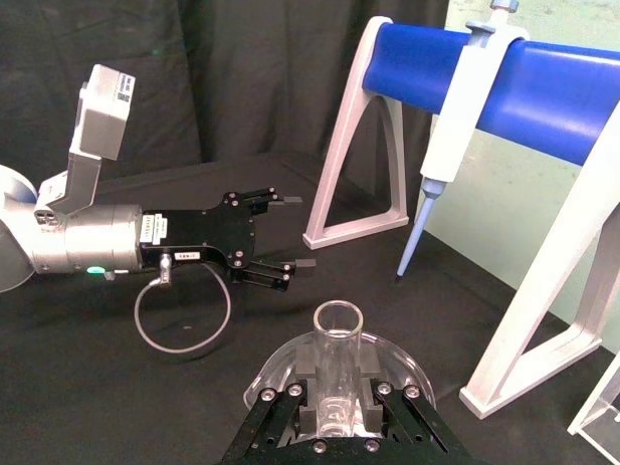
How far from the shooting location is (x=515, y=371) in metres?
0.352

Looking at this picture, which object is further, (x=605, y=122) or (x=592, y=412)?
(x=592, y=412)

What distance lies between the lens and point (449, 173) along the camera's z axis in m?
0.326

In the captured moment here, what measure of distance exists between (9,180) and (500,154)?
0.761m

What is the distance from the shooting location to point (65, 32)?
566 mm

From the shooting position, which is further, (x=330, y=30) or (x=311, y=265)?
(x=330, y=30)

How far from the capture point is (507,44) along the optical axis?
0.290 metres

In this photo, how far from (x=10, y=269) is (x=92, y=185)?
11.4cm

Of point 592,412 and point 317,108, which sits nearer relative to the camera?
point 592,412

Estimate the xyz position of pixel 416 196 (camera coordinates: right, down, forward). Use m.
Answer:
(0.245, -0.083, 0.914)

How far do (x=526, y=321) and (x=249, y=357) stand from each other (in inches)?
9.30

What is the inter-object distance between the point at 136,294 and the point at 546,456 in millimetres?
414

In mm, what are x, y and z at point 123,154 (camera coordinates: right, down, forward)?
(-327, -137, 687)

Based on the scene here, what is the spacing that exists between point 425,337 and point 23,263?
0.369 meters

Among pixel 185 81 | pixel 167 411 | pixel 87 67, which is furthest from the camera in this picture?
pixel 185 81

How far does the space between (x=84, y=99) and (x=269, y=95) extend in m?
0.573

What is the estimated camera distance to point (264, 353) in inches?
14.87

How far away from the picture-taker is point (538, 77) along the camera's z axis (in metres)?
0.281

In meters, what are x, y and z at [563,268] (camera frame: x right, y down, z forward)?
(0.169, 0.024, 0.264)

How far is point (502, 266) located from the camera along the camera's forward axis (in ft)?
2.709

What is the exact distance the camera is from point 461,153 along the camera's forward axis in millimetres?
322

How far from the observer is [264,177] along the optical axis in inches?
28.46

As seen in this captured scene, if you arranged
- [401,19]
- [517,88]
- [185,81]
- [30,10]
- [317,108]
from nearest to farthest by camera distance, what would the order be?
[517,88]
[30,10]
[185,81]
[401,19]
[317,108]
